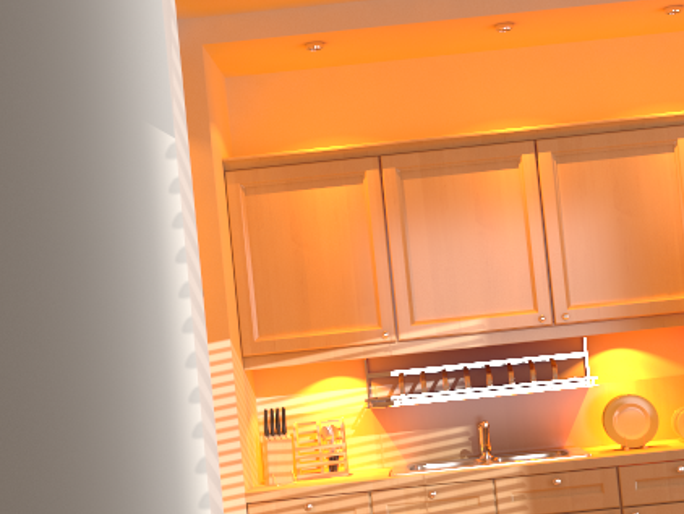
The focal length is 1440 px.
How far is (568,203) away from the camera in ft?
18.0

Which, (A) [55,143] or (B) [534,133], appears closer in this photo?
(A) [55,143]

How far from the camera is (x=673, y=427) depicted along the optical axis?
5.52m

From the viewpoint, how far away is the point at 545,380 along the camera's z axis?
5.74 metres

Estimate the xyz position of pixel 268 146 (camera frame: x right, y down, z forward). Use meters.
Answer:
(-0.30, -0.45, 5.90)

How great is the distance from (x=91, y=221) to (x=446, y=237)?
3.87m

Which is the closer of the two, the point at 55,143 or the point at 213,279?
the point at 55,143

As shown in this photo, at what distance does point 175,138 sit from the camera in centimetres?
171

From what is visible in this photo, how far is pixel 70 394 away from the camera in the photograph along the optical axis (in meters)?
1.69

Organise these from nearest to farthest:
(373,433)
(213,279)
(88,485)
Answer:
(88,485), (213,279), (373,433)

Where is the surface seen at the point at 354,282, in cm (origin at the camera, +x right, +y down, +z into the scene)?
(5, 10, 551)

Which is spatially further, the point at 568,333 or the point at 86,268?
the point at 568,333

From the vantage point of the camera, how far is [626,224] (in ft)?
17.9

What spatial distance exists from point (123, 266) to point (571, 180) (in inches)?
157

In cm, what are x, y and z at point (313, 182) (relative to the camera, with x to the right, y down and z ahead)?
(-11, -28, 555)

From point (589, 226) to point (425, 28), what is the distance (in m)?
0.97

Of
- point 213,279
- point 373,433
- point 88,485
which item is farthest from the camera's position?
point 373,433

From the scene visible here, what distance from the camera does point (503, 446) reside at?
226 inches

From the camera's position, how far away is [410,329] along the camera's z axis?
18.0 feet

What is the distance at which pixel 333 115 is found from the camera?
589 cm

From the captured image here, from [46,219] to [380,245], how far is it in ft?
12.6

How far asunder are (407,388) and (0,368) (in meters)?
4.17

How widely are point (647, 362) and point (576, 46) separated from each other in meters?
1.32
